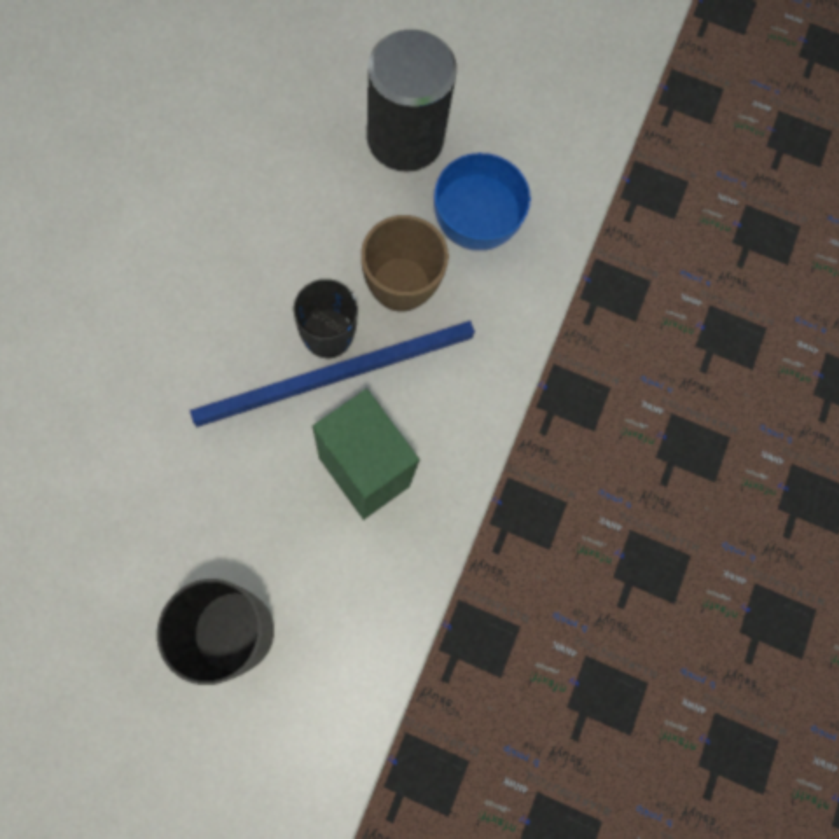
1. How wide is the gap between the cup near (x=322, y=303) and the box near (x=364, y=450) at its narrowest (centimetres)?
6
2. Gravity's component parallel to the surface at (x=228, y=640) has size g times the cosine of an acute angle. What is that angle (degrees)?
90
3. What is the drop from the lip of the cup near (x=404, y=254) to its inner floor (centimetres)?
6
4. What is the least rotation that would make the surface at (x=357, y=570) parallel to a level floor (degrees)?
0
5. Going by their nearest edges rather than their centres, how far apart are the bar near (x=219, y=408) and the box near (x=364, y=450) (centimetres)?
5
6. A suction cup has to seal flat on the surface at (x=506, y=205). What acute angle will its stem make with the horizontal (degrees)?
89
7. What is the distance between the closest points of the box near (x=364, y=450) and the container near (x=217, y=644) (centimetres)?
10
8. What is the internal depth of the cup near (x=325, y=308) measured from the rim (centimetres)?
6
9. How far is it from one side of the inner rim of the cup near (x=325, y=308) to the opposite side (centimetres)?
5
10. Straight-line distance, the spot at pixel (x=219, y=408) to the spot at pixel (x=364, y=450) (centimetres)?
17
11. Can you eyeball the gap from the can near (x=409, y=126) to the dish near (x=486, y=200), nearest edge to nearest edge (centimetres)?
2
